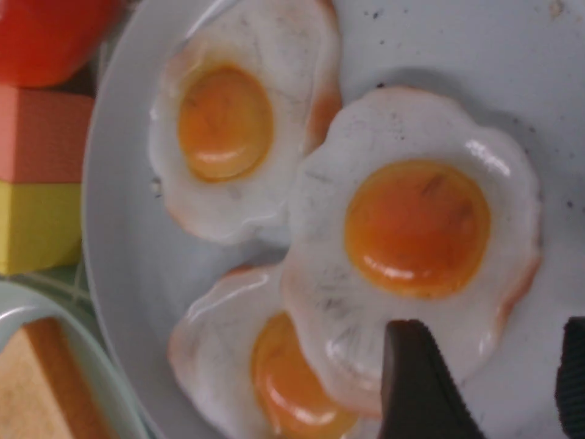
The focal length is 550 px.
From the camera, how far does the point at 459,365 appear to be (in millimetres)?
150

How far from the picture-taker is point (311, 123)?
173mm

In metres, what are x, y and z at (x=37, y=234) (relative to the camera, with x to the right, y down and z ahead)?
(-0.102, 0.006, 0.218)

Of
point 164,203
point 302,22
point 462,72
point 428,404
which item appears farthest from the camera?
point 164,203

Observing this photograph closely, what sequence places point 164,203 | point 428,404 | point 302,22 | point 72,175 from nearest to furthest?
1. point 428,404
2. point 302,22
3. point 164,203
4. point 72,175

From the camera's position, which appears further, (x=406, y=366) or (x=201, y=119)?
(x=201, y=119)

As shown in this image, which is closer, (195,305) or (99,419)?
(195,305)

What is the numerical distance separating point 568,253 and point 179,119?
0.127m

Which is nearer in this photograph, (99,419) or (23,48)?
(23,48)

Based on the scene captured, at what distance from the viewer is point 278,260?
0.174 meters

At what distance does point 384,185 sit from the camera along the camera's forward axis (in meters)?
0.153

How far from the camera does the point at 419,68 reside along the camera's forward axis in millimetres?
158

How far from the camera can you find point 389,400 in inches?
3.54

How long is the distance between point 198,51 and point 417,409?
0.144m

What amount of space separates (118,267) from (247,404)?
2.77 inches

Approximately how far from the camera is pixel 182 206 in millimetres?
193

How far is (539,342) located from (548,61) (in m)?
0.070

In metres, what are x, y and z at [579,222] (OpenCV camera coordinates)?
(0.070, 0.001, 0.138)

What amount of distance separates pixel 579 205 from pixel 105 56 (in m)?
0.178

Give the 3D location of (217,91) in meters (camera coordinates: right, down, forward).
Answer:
(-0.025, -0.043, 0.184)

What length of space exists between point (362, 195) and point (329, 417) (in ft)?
0.219

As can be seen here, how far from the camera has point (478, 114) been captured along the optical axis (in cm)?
15.0

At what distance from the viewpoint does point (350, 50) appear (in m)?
0.168
